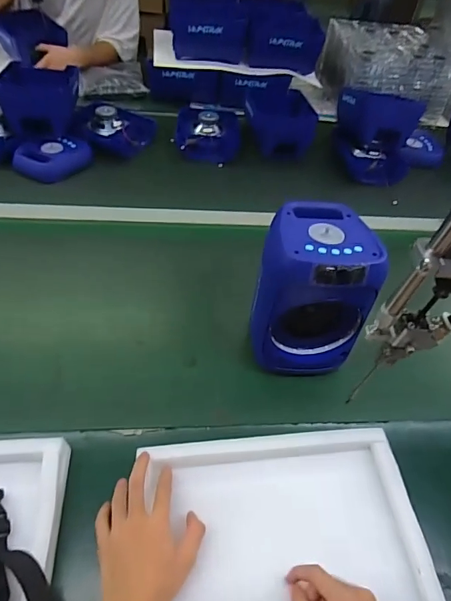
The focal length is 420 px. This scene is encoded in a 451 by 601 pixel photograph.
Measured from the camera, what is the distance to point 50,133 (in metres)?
1.09

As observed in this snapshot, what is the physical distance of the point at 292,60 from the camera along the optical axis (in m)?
1.36

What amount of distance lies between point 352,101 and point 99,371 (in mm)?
997

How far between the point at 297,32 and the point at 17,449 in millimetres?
1377

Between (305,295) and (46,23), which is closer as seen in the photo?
(305,295)

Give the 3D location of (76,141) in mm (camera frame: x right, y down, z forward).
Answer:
(-396, -422, 1116)

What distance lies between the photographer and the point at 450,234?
0.865 ft

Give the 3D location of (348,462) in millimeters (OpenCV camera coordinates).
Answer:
(179, 234, 607)

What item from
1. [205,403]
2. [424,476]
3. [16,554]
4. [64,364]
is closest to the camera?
[16,554]

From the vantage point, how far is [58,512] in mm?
522

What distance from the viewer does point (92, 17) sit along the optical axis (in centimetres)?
150.9

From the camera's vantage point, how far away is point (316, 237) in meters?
0.62

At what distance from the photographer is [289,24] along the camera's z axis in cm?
132.1

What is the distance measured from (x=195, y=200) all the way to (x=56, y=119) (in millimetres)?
425

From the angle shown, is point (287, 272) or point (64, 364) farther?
point (64, 364)

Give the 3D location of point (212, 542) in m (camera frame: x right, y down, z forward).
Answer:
(-0.017, 0.310, 0.536)

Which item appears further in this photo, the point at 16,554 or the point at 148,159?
the point at 148,159

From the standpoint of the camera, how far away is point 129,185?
1.20 m

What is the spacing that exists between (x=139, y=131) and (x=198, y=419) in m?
0.80

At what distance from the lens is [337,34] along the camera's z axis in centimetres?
150.6

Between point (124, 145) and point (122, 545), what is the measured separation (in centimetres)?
99.6

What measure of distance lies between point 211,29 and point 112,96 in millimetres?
373

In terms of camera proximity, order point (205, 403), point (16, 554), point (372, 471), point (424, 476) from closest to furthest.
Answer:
point (16, 554) → point (372, 471) → point (424, 476) → point (205, 403)
